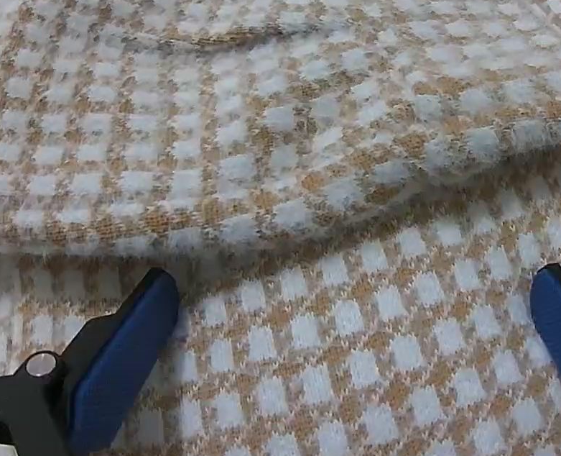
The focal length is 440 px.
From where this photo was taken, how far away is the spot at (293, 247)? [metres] 0.108 metres or so.
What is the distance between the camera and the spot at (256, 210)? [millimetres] It's roughly 103 millimetres from the lens.
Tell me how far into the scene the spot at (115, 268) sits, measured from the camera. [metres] It's roughly 0.115 metres from the lens.
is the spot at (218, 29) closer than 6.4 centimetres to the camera no
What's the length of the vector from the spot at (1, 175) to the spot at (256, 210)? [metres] Approximately 0.069 metres.
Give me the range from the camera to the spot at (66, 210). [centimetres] It's about 10.1 centimetres away.
